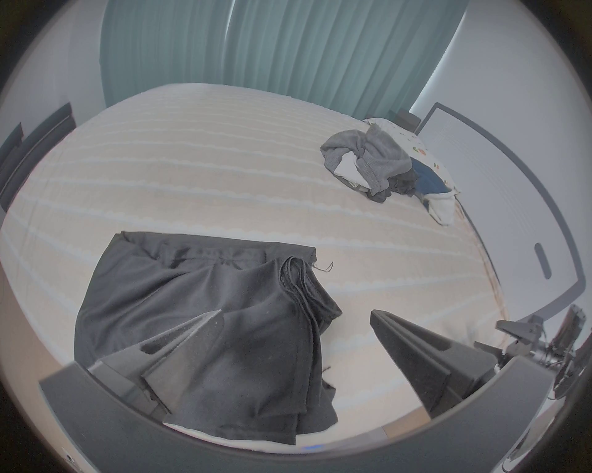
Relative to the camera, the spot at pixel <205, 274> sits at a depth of 164 mm.
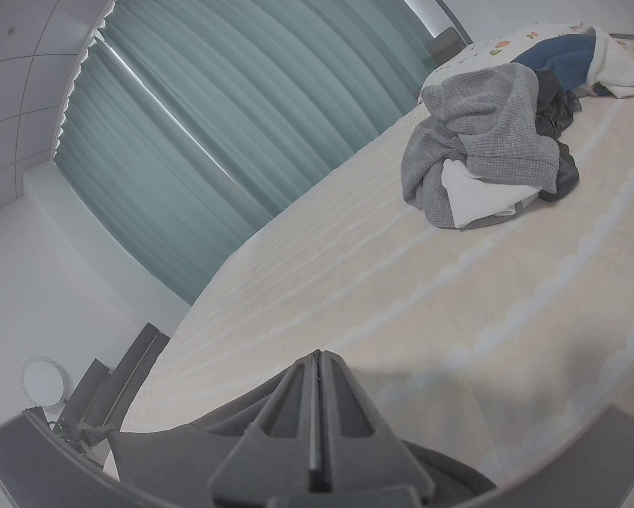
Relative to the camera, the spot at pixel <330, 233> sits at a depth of 467 mm.
